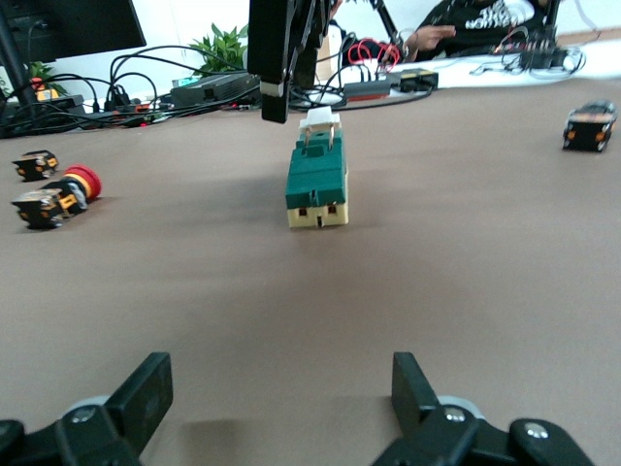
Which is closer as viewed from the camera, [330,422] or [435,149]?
[330,422]

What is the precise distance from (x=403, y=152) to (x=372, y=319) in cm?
27.4

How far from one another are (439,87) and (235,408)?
2.525 feet

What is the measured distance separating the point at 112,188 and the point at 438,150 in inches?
14.53

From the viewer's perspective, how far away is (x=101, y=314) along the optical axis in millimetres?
220

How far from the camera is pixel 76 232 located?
330 mm

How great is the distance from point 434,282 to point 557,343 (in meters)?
0.06

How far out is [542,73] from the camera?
778mm

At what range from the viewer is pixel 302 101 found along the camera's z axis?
29.02 inches

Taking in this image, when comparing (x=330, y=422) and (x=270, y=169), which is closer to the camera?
(x=330, y=422)

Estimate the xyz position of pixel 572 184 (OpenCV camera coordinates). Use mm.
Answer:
(207, -42, 297)

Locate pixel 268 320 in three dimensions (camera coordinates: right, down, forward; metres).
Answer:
(-0.024, 0.044, 0.198)

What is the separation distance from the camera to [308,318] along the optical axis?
0.20 metres

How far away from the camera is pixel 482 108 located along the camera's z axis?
1.852 ft

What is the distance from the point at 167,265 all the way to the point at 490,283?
0.21 metres

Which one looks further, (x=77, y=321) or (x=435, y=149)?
(x=435, y=149)

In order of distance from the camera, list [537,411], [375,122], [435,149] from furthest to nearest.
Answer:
[375,122], [435,149], [537,411]

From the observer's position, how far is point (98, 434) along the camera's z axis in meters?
0.10

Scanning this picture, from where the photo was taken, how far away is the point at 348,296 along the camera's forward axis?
0.682 feet

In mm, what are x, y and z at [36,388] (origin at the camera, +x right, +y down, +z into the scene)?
(-129, 71, 174)

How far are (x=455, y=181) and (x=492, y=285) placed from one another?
0.15 m

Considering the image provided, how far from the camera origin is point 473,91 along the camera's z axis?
686mm

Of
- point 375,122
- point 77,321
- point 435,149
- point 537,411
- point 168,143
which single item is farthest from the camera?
point 168,143
